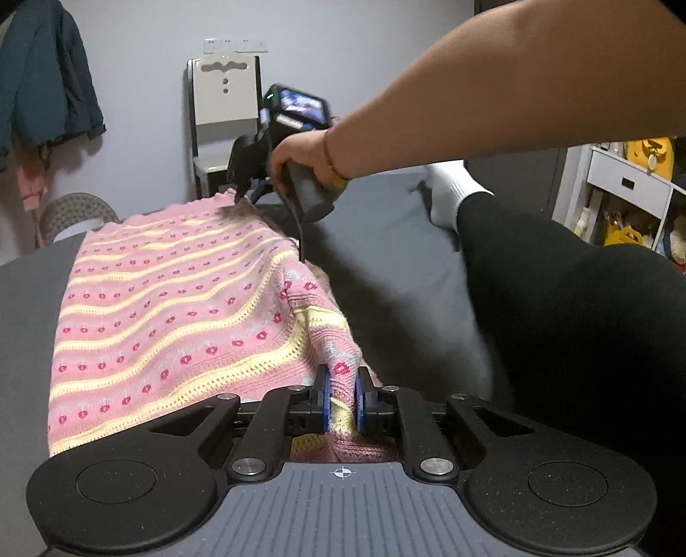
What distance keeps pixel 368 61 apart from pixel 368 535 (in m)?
2.146

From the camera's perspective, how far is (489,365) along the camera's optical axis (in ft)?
0.760

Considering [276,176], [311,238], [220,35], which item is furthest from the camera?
[220,35]

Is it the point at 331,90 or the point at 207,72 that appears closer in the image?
the point at 207,72

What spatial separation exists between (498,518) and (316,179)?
30.7cm

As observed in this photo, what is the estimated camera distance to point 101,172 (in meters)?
1.115

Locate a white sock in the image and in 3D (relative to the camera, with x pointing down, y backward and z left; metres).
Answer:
(450,192), at (-0.152, -0.428, -0.154)

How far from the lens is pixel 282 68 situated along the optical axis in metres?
1.356

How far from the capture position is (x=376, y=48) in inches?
61.04

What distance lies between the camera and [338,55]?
1464 millimetres

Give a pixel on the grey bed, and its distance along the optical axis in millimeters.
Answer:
[385,265], 351 millimeters

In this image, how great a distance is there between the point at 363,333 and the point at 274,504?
20.8cm

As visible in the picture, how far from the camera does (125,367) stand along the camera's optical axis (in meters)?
0.190

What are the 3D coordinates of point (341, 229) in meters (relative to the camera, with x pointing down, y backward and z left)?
(-0.092, -0.427, 0.004)

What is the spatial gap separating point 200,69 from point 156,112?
29.2cm

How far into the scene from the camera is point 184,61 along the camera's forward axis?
42.14 inches

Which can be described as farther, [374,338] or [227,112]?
[227,112]

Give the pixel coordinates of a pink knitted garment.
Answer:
(171, 308)

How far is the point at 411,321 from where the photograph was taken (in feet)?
0.892

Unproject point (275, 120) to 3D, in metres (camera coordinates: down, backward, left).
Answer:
(-0.191, -0.302, 0.075)
